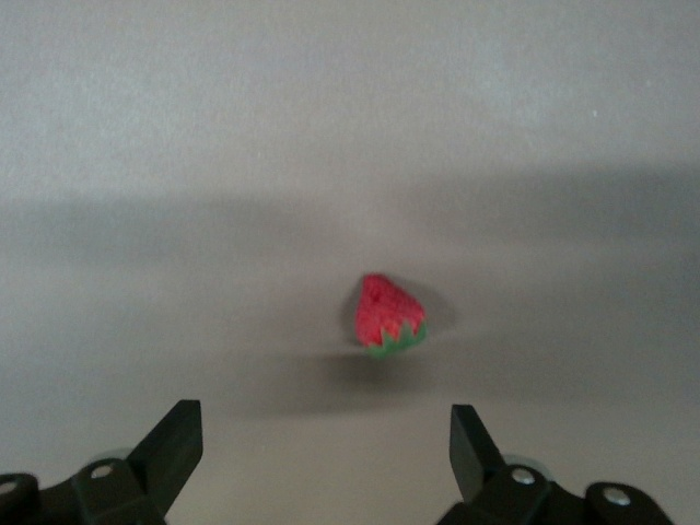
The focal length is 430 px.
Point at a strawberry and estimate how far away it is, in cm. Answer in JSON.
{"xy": [388, 317], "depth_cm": 17.9}
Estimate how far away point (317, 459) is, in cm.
22.0
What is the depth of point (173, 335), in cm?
20.6
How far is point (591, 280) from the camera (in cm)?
19.4
